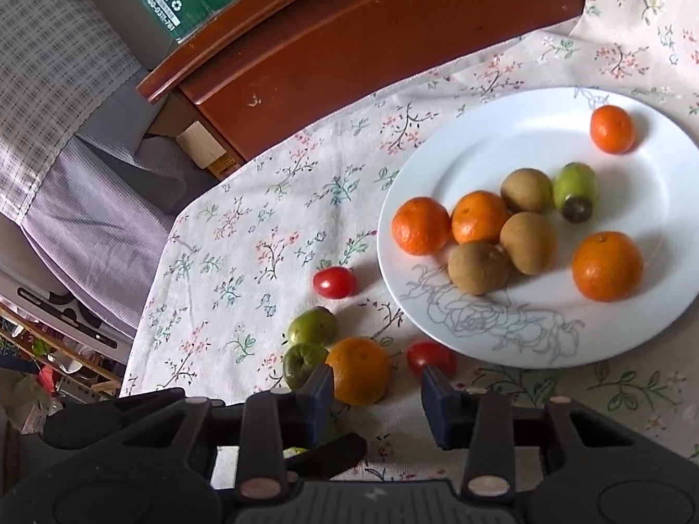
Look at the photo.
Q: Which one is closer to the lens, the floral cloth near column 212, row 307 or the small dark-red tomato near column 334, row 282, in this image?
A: The small dark-red tomato
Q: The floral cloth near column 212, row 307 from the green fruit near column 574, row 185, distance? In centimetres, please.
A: 29.3 centimetres
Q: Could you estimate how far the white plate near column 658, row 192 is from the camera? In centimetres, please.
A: 16.7 centimetres
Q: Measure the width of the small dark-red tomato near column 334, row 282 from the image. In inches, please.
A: 0.8 inches
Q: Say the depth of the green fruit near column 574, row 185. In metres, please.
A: 0.172 metres
